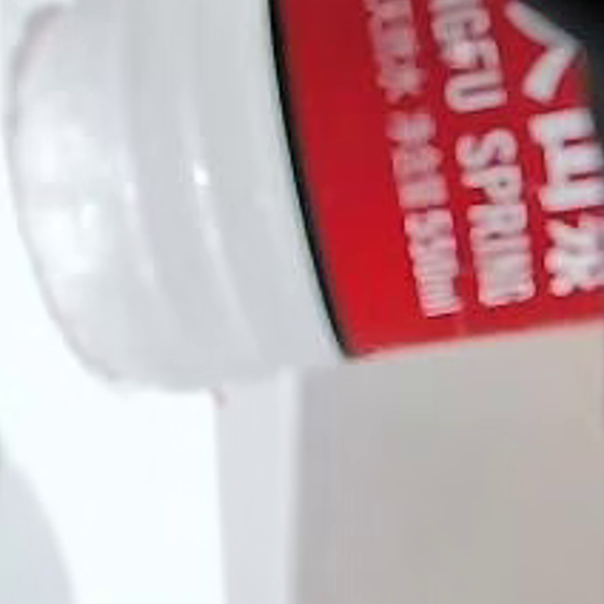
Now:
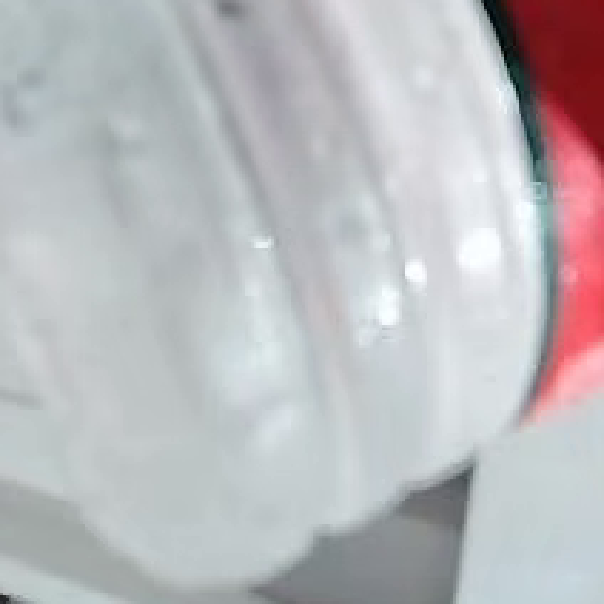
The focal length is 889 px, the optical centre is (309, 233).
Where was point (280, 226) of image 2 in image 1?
moved
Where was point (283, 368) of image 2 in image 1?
moved
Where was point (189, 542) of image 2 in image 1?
moved
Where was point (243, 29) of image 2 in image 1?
moved
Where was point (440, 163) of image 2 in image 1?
moved
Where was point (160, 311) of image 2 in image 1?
moved
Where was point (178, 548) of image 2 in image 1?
moved
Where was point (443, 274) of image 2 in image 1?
moved
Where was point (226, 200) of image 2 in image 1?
moved
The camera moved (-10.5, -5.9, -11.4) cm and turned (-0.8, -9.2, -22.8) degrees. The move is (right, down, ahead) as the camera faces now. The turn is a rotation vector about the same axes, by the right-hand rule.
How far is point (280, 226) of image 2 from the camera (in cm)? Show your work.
In image 1: it moved, so can't triangulate
Depth ≈ 6.9 cm
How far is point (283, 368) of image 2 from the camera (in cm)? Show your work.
In image 1: it moved, so can't triangulate
Depth ≈ 7.2 cm
